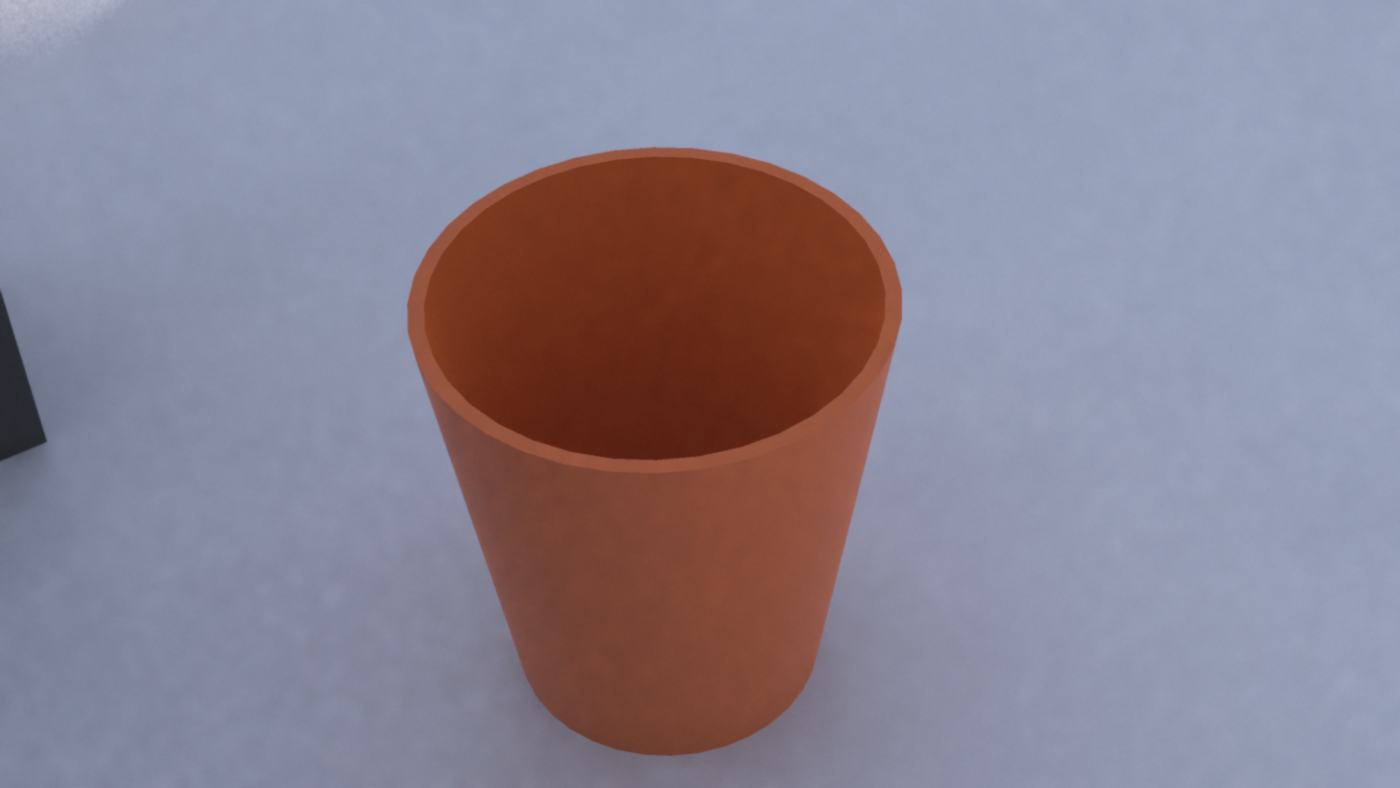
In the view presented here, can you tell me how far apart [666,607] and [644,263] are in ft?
0.255

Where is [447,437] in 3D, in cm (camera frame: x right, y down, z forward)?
(-4.5, 0.8, 39.5)

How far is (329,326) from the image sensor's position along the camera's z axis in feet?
1.755

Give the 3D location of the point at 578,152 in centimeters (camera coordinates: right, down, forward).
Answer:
(-3.2, -6.3, 58.3)

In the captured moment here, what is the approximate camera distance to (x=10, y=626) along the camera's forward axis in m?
0.468

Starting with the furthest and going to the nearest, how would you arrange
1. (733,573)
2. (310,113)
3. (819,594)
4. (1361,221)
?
(310,113) > (1361,221) > (819,594) > (733,573)

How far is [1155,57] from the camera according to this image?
60.9cm

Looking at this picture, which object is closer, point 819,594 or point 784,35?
point 819,594

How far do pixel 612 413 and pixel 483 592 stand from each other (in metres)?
0.048

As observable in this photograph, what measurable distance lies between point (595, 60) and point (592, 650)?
0.243 metres

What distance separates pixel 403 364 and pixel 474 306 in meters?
0.106

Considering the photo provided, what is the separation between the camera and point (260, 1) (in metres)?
0.637

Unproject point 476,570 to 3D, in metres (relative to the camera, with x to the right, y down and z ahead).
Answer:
(-0.048, 0.038, 0.477)

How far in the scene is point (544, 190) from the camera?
426mm

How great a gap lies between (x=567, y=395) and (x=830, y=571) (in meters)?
0.069

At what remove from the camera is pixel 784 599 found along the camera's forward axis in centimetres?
41.1

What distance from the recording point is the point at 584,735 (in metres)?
0.444

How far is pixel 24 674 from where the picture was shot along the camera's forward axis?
458 mm

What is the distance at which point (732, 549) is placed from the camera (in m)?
0.389

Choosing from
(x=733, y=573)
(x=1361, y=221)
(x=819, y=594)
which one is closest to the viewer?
(x=733, y=573)

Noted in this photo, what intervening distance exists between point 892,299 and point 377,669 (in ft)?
0.452

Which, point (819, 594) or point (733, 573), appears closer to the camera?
point (733, 573)
